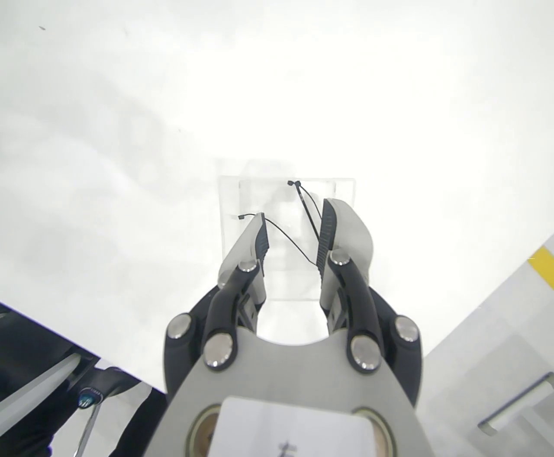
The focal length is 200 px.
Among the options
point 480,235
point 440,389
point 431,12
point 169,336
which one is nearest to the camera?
point 169,336

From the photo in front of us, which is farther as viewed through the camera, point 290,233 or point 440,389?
point 440,389

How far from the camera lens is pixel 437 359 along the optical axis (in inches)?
39.96

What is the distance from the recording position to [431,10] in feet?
0.488

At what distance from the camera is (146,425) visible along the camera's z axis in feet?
1.928

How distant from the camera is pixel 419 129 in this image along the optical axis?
0.540ft

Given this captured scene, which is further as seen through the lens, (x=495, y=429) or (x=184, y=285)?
(x=495, y=429)

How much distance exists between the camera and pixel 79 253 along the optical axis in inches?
6.91

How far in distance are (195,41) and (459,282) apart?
1.037 ft

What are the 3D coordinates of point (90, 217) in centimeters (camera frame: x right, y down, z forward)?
(-17.9, 0.4, 17.0)

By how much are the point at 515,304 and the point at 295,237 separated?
144.0 cm

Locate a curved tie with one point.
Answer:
[289, 241]

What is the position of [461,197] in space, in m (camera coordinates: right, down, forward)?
(0.154, -0.015, 0.176)

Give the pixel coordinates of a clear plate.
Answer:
[230,195]

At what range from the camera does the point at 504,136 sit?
0.168m

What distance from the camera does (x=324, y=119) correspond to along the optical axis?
0.161 meters

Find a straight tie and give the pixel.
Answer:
(305,211)

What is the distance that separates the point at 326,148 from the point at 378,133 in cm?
4.7

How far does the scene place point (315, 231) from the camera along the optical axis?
177 mm

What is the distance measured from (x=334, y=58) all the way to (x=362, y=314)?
0.181m
